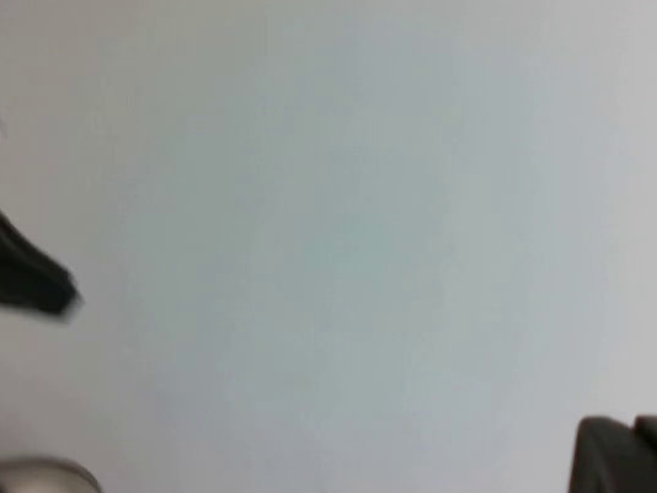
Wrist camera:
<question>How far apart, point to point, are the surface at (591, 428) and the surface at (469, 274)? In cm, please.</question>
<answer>33.5 centimeters</answer>
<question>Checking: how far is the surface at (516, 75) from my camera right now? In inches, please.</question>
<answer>17.0 inches</answer>
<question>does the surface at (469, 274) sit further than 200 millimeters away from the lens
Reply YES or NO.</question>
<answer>YES</answer>
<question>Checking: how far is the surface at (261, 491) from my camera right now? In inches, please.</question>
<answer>17.6 inches</answer>
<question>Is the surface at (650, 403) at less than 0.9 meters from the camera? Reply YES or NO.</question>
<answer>YES</answer>
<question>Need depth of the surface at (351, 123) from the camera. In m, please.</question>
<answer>0.427 meters</answer>
